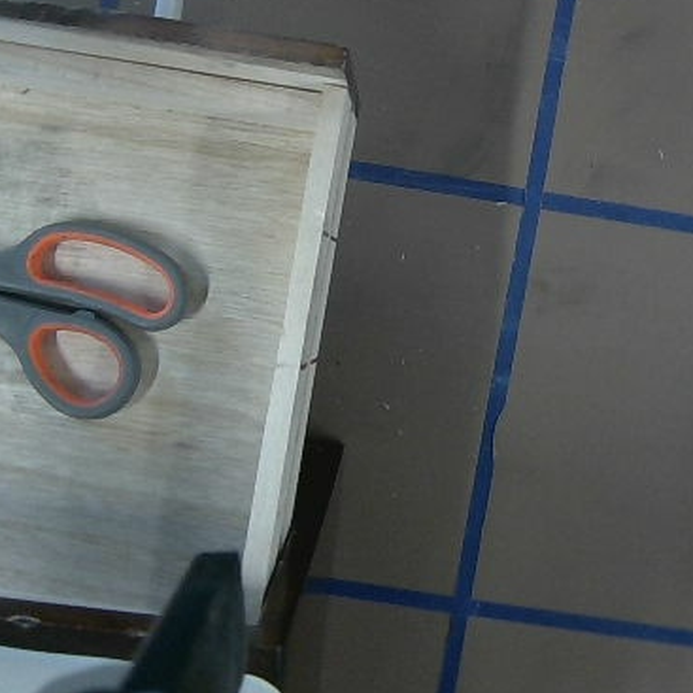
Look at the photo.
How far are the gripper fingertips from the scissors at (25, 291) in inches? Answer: 10.8
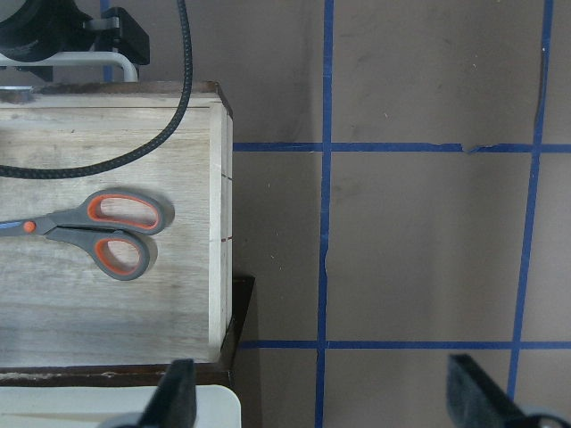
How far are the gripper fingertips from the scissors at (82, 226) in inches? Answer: 11.1
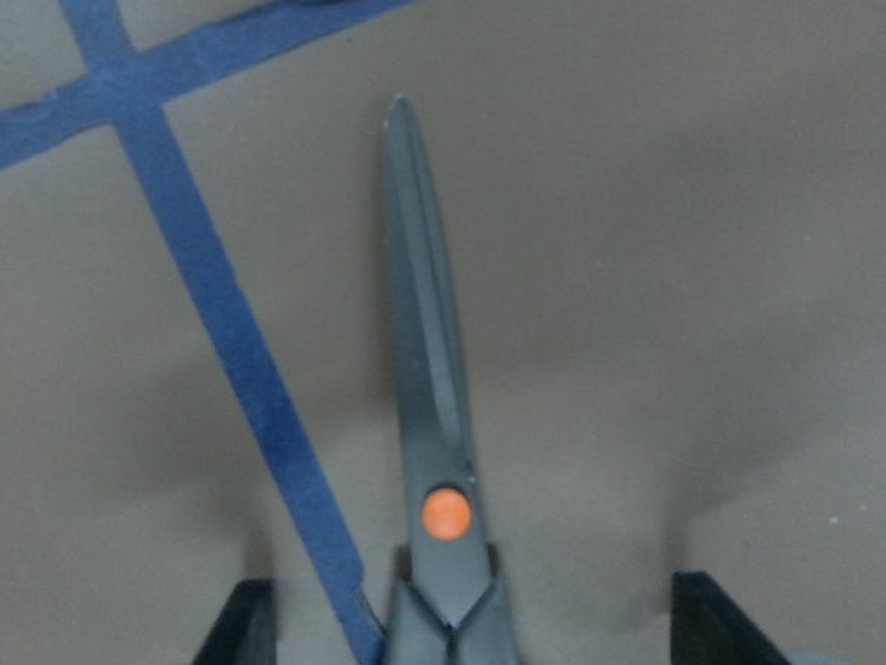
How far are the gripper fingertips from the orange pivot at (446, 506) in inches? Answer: 1.3
